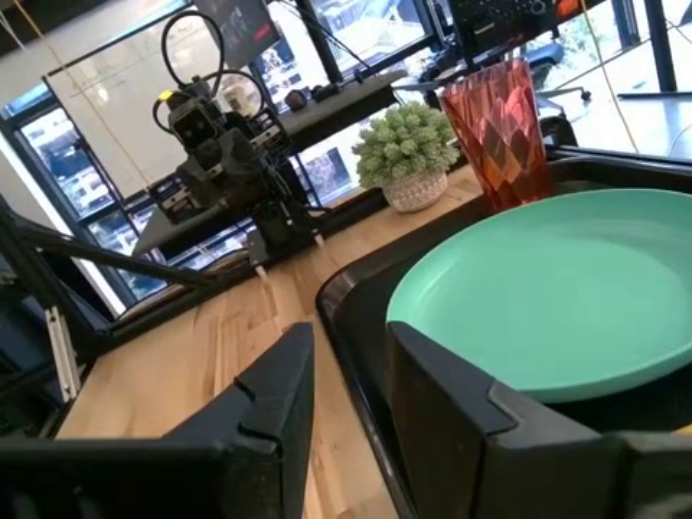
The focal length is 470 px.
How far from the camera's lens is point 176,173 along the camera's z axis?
0.566 meters

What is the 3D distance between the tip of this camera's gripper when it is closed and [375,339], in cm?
34.6

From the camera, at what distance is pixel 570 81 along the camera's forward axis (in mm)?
3642

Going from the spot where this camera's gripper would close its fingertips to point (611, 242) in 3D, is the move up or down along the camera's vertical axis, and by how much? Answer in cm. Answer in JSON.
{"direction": "up", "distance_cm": 3.3}

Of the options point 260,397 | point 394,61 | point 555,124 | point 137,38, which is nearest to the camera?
point 260,397

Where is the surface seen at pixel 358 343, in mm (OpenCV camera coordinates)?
(11, 81, 454)

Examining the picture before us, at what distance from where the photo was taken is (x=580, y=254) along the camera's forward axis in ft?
1.390

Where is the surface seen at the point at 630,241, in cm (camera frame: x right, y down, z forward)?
(23.3, -1.5, 40.2)

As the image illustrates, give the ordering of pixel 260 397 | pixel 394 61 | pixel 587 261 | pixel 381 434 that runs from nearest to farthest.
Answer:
pixel 260 397
pixel 381 434
pixel 587 261
pixel 394 61

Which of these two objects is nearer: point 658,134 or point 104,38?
point 658,134

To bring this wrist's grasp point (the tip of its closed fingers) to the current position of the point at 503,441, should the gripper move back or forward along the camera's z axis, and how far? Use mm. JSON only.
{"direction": "back", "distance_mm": 51}

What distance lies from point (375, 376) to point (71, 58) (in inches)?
143.79

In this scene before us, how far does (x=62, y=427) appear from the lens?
22.33 inches

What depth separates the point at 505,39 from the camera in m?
2.435

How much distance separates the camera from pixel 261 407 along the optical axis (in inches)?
2.55

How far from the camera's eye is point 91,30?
3.089 meters

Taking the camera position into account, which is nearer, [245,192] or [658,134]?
[245,192]

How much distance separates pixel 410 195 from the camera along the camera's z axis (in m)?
0.673

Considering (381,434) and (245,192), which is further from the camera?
(245,192)

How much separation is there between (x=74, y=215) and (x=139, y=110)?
3.113 feet

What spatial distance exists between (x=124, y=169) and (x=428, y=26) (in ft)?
8.022

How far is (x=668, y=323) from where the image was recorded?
318 millimetres

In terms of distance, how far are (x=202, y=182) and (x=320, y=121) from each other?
61.7 centimetres

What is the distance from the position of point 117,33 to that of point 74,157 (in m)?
0.921

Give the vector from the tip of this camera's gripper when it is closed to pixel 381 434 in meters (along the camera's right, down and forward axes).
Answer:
(0.022, 0.102, 0.215)

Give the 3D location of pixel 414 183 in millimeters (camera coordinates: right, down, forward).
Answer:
(93, -105, 661)

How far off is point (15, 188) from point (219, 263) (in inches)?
125.81
